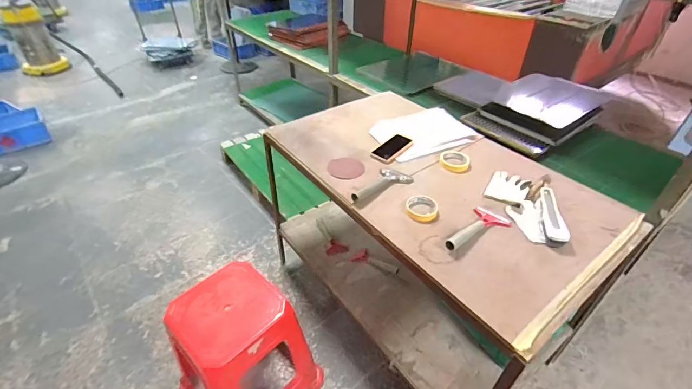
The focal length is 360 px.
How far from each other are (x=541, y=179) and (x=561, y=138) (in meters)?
0.361

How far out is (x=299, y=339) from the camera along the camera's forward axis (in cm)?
123.1

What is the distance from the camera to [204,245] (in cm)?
199.0

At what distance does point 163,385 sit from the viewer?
137.1cm

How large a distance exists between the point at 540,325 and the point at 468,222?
0.308m

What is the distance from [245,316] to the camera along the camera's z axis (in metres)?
1.078

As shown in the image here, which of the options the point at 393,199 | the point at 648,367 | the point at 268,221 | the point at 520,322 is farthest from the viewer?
the point at 268,221

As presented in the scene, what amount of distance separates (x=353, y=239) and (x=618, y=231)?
0.996m

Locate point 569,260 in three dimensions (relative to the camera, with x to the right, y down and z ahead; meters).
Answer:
(0.537, 0.159, 0.854)

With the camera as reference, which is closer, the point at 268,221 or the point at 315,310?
the point at 315,310

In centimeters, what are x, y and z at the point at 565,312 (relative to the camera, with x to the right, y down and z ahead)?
(47.0, 25.2, 76.2)

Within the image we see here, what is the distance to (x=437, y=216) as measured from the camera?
3.260 feet

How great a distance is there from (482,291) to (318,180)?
1.920 ft

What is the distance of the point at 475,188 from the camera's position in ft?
3.558

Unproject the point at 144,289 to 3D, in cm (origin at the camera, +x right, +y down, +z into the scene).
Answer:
(-95.3, 44.8, 168.8)

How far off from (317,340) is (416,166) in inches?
35.66

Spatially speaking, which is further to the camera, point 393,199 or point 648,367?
point 648,367

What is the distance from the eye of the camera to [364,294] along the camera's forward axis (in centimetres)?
144.0

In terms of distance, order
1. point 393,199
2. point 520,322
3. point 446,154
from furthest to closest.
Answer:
point 446,154 → point 393,199 → point 520,322

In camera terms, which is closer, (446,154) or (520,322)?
(520,322)

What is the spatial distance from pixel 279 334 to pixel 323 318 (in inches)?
21.85

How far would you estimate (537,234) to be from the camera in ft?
3.031

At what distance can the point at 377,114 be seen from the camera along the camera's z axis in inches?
57.97
